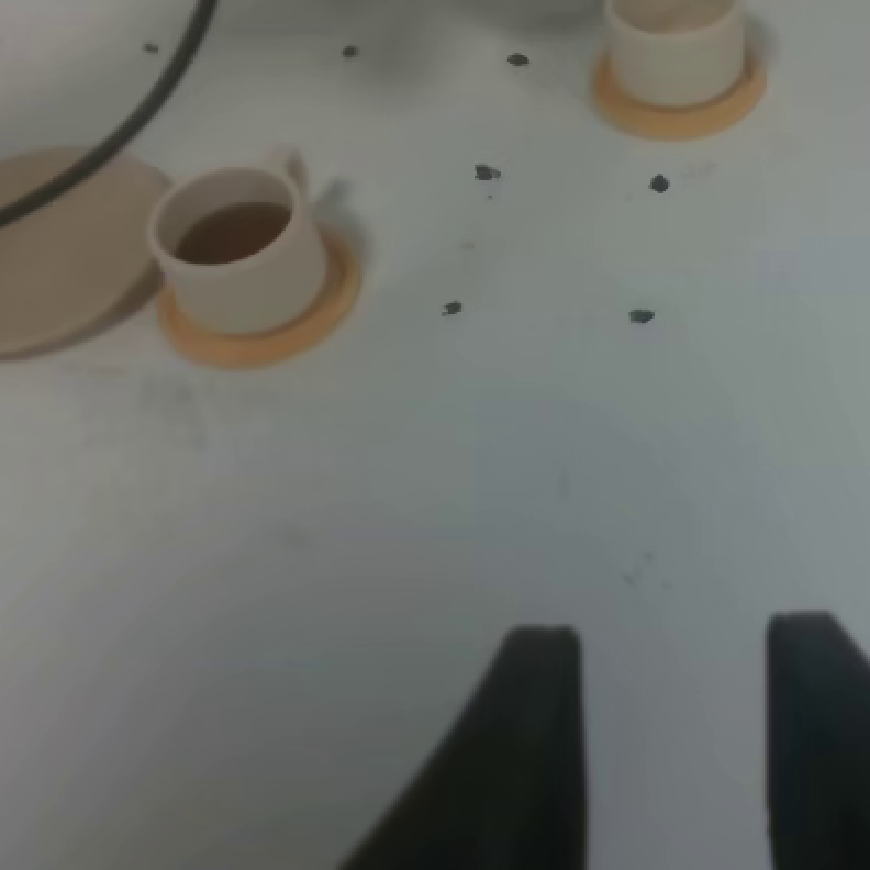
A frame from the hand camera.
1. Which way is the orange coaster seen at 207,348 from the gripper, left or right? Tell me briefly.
The orange coaster seen at 207,348 is positioned to the gripper's left.
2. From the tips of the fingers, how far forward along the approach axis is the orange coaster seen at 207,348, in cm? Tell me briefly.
The axial distance from the jaws to the orange coaster seen at 207,348 is 28.8 cm.
